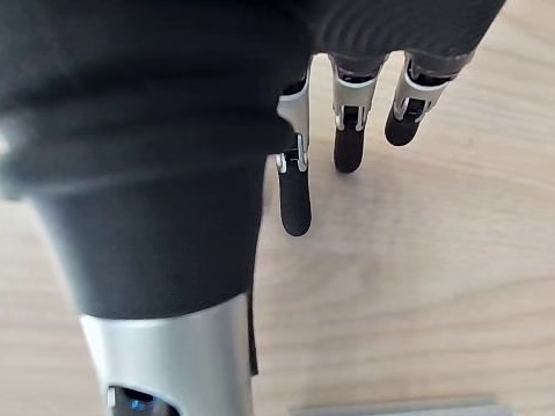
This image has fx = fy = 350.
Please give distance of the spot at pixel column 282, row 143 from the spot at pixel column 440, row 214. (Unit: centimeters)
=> 20.2 cm
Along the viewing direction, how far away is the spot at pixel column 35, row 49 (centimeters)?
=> 4.9 cm
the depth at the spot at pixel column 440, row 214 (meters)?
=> 0.236 m
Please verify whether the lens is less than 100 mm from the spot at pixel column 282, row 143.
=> Yep
